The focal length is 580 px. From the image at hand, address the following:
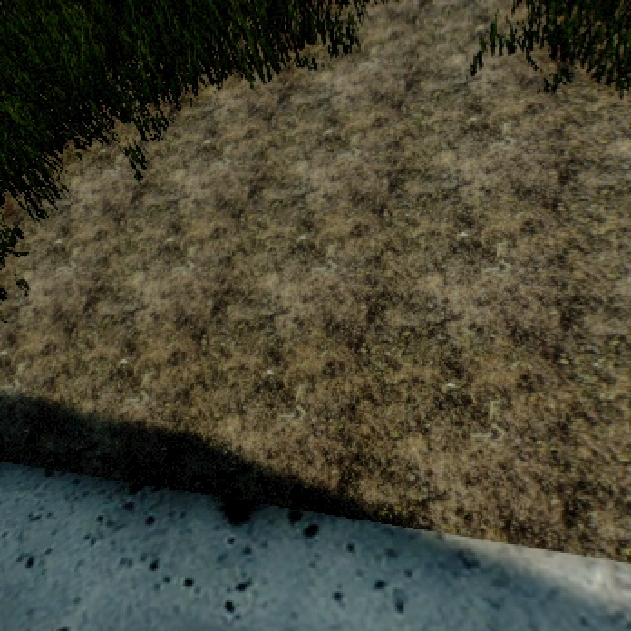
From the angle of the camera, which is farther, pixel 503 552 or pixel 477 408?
pixel 477 408

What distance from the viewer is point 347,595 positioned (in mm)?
2497

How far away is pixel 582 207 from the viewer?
11.5 feet

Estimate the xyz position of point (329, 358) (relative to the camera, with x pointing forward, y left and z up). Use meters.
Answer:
(3.31, -0.06, -0.25)

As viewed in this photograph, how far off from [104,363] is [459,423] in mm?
2206

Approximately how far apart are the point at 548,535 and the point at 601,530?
0.69 ft

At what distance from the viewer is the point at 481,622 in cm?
235

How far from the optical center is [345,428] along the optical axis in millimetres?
3049

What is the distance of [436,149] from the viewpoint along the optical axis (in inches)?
158

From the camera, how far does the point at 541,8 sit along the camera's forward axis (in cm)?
444

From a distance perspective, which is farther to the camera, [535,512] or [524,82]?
[524,82]

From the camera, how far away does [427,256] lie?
11.6 feet

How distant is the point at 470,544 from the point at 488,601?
252mm

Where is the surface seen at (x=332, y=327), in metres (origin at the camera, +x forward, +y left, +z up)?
(3.42, -0.08, -0.07)

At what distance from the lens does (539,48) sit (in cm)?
432

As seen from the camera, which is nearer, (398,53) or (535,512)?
(535,512)

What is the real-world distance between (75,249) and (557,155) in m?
3.39

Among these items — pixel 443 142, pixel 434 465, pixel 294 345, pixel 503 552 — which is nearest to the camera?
pixel 503 552

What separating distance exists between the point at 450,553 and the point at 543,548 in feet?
1.26

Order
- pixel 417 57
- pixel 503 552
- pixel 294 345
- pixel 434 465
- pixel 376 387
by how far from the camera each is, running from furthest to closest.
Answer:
pixel 417 57 > pixel 294 345 > pixel 376 387 > pixel 434 465 > pixel 503 552

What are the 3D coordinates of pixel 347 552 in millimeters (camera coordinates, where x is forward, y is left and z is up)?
(2655, -135, -1092)

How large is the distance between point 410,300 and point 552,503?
50.8 inches

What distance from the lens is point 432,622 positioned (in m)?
2.37
